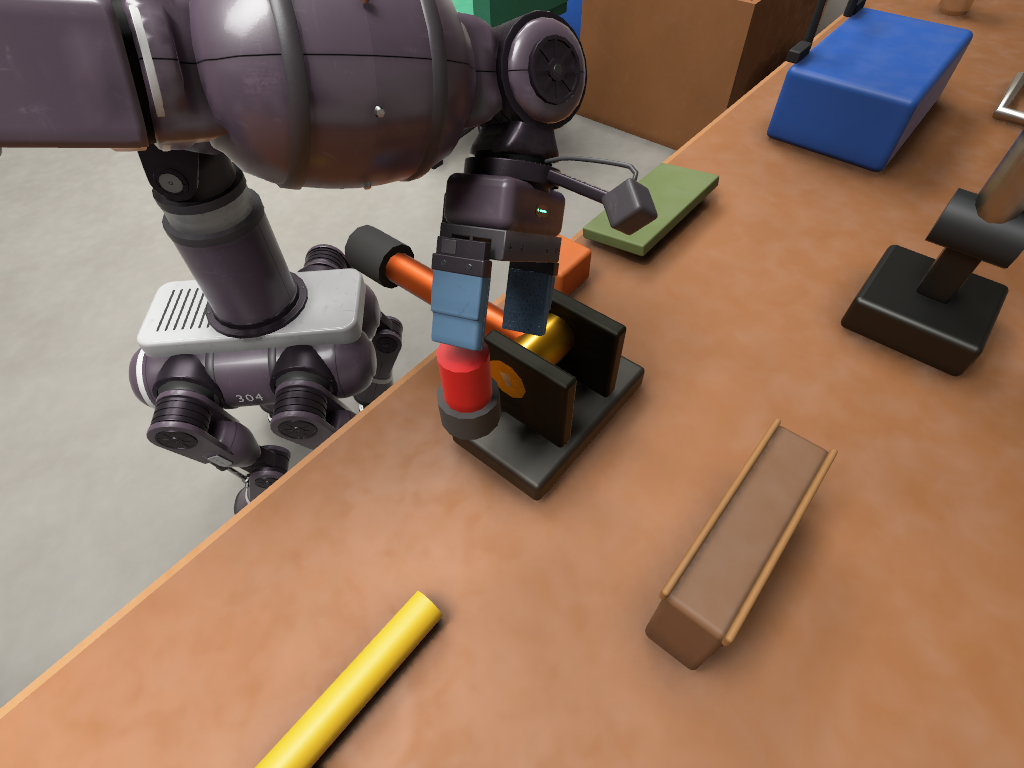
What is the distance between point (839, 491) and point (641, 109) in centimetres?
245.5

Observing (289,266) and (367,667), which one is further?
(289,266)

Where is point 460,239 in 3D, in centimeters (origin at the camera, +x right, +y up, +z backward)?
(-3.4, 9.5, -37.4)

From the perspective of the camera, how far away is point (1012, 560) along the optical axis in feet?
1.724

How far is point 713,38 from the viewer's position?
2.215 meters

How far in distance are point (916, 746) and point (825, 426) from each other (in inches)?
11.76

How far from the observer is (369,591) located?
0.519m

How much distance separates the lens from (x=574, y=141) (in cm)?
267.7

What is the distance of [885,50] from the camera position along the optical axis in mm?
942

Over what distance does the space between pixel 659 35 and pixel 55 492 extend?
2663 mm

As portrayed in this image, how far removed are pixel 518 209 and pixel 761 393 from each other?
41.4cm

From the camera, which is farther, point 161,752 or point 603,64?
point 603,64

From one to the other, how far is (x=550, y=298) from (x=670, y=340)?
284 mm

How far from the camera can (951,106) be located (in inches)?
41.91

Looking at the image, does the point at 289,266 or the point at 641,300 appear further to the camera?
the point at 289,266

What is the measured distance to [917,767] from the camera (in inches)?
16.87

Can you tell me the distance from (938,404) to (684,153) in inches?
22.46

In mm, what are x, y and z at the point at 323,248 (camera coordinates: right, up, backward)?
(-444, 319, -1337)

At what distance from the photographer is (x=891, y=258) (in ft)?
2.360

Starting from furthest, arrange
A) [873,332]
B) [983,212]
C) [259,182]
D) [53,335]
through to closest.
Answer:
1. [259,182]
2. [53,335]
3. [873,332]
4. [983,212]

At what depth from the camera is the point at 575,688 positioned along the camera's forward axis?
1.529ft

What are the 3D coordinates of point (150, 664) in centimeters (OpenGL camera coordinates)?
(-30.8, -23.9, -48.3)

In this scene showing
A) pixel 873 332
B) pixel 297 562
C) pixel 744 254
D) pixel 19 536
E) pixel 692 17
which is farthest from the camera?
pixel 692 17
